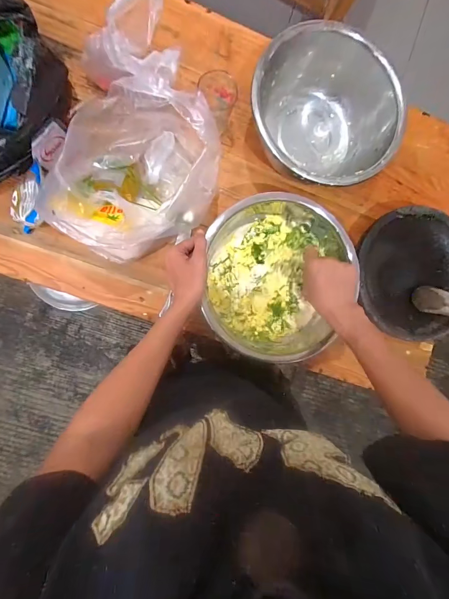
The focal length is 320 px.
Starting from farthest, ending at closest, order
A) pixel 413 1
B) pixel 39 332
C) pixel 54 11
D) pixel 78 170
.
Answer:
pixel 413 1, pixel 39 332, pixel 54 11, pixel 78 170

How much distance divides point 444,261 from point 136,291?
605mm

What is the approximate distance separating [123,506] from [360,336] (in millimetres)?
344

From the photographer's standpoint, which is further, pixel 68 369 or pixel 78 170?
pixel 68 369

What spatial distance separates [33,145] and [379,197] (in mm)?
633

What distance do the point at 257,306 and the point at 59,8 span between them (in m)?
0.630

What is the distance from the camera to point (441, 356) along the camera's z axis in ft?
5.253

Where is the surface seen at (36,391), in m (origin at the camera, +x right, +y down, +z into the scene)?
(-0.745, 0.366, 1.257)

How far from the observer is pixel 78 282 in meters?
0.562

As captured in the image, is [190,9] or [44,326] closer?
[190,9]

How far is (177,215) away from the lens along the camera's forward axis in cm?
53.4

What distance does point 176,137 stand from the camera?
54.2cm

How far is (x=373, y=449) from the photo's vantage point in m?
0.340

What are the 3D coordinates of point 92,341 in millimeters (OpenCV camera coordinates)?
(-540, 173, 1292)

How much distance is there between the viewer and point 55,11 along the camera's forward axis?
551 mm

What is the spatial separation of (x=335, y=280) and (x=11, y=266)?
536mm

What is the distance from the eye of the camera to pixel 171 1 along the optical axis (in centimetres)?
56.8

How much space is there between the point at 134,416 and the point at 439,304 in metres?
0.559

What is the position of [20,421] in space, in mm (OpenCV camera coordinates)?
(-795, 475, 1234)

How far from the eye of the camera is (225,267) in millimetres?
566

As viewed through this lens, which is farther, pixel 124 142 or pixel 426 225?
pixel 426 225

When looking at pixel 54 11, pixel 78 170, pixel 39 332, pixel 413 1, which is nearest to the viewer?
pixel 78 170

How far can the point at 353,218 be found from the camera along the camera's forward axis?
2.116 ft
